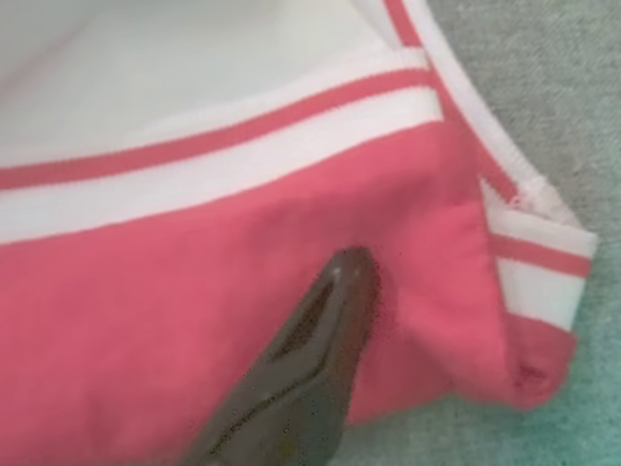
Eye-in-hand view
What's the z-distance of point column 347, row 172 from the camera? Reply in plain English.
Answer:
The range from the camera to point column 347, row 172 is 107 mm.
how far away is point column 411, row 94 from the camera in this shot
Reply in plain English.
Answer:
Point column 411, row 94 appears at a camera distance of 108 mm.
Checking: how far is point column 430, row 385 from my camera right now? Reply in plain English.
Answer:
The range from the camera to point column 430, row 385 is 109 mm.
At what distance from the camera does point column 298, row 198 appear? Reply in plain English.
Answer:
Measured from the camera, point column 298, row 198 is 107 mm away.
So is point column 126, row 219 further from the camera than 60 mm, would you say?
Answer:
yep
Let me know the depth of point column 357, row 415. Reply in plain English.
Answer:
From the viewpoint of this photo, point column 357, row 415 is 110 mm away.
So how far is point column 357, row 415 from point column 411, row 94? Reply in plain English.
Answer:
In the real scene, point column 357, row 415 and point column 411, row 94 are separated by 51 mm, point to point.
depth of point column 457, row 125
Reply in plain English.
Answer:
The camera sees point column 457, row 125 at a depth of 116 mm.
